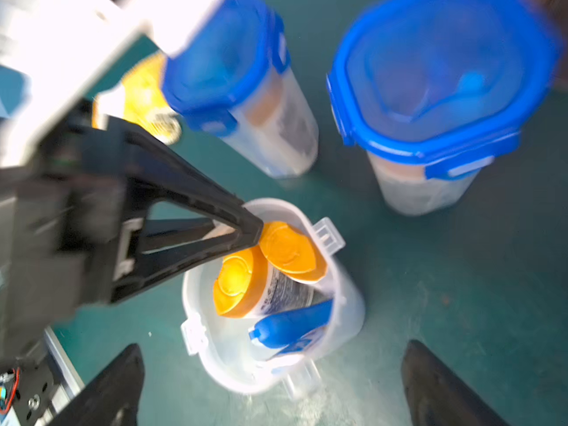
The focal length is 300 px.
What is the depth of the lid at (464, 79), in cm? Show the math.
Actual span ≈ 9.1 cm
Edges: (348, 33), (535, 107)
Span in the image = √((535 − 348)² + (107 − 33)²) = 201 px
Depth = focal length × actual span / span in the image = 300 × 9.1 / 201 = 13.6 cm
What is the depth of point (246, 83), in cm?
18.3
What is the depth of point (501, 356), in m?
0.210
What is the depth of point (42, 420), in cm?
36.4
